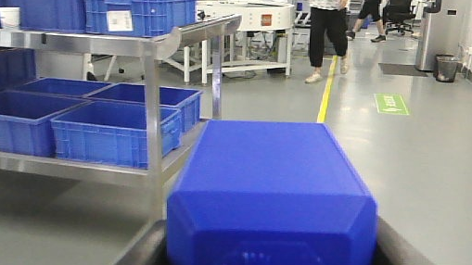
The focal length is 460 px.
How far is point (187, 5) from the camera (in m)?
1.916
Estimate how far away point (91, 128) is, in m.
1.726
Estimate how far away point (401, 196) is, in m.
2.482
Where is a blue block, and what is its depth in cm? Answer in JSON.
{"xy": [269, 198], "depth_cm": 10.3}
